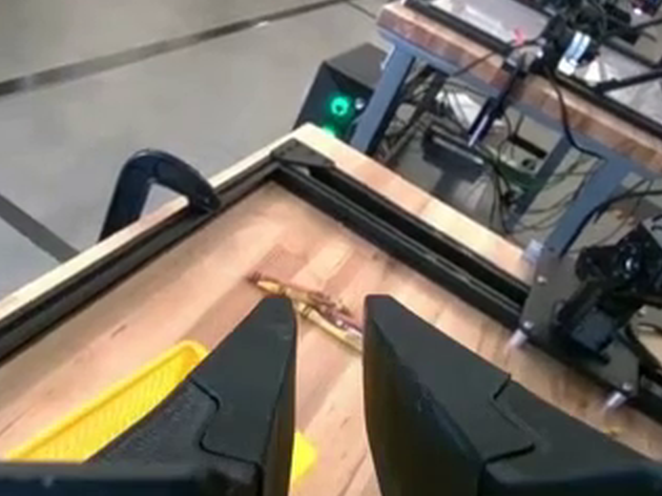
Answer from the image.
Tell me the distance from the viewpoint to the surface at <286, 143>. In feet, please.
2.7 ft
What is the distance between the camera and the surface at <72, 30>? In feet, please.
9.5 ft
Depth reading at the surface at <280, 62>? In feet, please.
11.5 ft
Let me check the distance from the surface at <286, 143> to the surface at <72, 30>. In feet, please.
8.2 ft
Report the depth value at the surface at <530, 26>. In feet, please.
6.9 ft
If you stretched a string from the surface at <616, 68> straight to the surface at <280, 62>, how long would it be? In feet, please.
6.6 ft
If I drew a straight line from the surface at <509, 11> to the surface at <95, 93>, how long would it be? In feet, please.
5.0 ft
